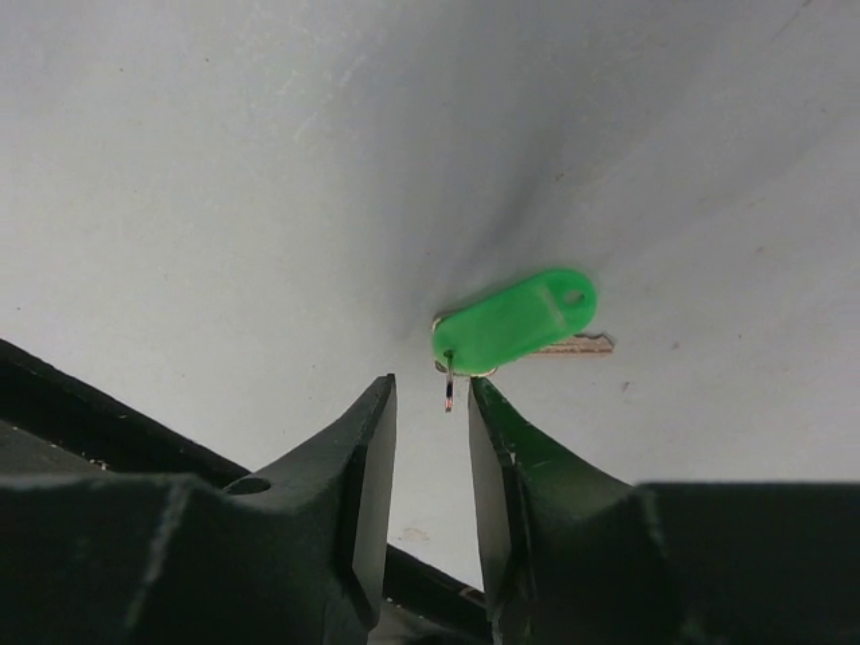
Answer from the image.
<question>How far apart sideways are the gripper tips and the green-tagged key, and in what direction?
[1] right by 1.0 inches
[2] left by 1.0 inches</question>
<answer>1</answer>
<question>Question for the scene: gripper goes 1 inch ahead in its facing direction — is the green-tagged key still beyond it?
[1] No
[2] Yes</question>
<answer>1</answer>
